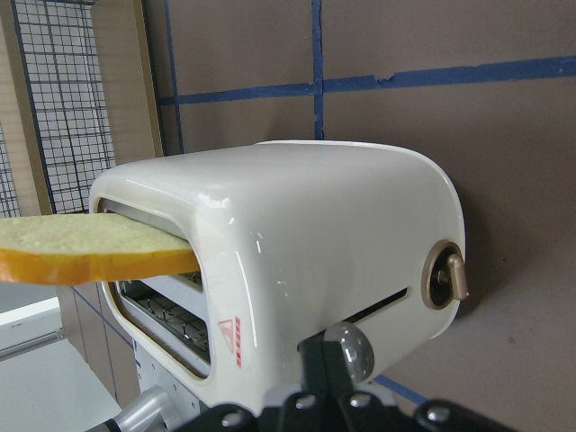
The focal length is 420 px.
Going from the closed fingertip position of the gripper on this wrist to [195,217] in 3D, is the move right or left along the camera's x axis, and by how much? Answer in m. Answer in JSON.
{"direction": "left", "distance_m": 0.055}

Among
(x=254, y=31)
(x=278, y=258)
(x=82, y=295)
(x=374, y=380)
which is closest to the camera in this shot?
(x=278, y=258)

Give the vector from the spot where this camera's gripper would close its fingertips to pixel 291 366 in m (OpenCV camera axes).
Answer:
(-0.012, 0.003, 0.013)

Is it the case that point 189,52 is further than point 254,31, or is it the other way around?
point 189,52

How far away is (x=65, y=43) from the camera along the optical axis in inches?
26.62

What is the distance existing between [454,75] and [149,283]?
22.5 centimetres

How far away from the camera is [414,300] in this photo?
0.222 m

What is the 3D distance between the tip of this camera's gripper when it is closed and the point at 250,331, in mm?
33

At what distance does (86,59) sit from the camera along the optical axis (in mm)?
662

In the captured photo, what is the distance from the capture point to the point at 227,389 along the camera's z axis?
0.649 ft

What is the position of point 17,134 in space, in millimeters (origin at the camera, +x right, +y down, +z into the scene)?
(-317, -91, 476)

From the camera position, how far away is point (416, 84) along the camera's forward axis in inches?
10.65

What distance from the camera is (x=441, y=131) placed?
0.867ft

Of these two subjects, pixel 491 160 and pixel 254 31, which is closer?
pixel 491 160

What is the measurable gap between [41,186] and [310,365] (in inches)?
17.78

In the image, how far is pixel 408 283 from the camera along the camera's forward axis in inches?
8.55

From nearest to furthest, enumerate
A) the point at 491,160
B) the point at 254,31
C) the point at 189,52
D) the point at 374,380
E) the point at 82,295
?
the point at 491,160 → the point at 374,380 → the point at 254,31 → the point at 189,52 → the point at 82,295

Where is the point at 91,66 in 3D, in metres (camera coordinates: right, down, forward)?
(-0.320, -0.233, 0.657)

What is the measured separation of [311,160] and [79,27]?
1.940 ft

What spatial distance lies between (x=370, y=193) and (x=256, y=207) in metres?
0.065

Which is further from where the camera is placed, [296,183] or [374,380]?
[374,380]

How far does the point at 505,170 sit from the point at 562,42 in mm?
70

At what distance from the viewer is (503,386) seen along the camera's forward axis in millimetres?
269

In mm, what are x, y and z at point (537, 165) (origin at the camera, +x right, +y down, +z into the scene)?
(134, -26, 227)

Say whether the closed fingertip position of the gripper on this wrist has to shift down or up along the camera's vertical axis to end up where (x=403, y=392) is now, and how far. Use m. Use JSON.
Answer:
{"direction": "down", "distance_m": 0.084}

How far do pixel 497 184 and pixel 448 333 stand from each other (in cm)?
11.2

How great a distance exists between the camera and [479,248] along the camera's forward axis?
261 mm
